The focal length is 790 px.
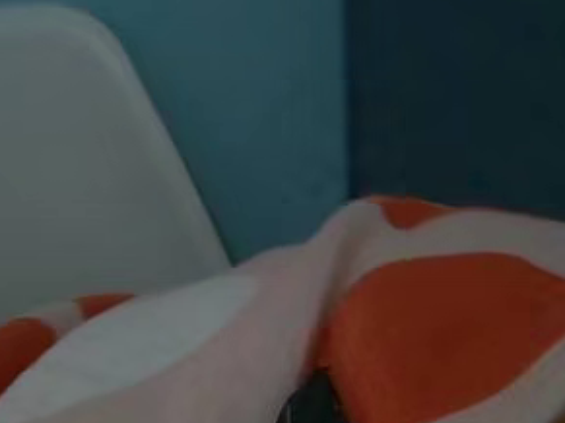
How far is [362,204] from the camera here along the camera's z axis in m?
0.14

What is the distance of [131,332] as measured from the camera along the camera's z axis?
0.12 metres

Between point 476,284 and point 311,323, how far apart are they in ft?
0.08

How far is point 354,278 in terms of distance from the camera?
120mm

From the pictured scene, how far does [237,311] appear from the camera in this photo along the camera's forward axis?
0.12 metres

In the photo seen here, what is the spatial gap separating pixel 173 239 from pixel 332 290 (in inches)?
16.33

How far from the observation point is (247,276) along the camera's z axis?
0.421 feet

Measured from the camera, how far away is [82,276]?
0.52 m

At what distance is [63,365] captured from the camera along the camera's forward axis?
118 millimetres

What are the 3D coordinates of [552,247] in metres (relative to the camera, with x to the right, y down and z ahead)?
(0.045, 0.006, 0.131)

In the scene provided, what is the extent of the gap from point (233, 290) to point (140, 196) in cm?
40.5

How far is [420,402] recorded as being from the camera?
0.09 m

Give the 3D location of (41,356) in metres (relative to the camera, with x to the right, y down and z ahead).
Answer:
(-0.041, 0.025, 0.132)

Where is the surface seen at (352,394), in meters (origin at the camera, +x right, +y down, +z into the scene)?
(0.009, 0.023, 0.096)

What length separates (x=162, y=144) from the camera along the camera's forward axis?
0.52 m
